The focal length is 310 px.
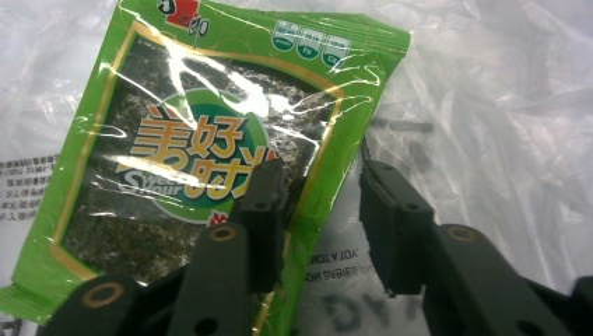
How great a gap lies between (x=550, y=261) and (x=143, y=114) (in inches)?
6.43

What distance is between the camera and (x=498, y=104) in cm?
11.8

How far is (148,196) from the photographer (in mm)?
113

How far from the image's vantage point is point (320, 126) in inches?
4.44

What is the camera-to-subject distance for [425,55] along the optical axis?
0.12m

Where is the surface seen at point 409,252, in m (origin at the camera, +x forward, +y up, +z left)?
(0.072, -0.020, -0.027)

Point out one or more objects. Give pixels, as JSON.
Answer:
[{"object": "crumpled clear bag", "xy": [490, 105]}]

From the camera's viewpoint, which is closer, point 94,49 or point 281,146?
point 281,146

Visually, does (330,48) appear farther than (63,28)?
No

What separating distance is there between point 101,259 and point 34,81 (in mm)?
94

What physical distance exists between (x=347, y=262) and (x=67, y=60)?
0.16m

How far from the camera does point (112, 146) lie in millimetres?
114

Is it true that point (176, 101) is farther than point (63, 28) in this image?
No

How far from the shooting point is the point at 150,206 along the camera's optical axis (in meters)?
0.11

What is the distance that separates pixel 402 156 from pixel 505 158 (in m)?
0.04

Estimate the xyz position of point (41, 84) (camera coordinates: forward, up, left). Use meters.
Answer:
(0.141, 0.039, 0.119)

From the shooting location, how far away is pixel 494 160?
118 millimetres

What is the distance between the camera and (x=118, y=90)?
4.53 inches
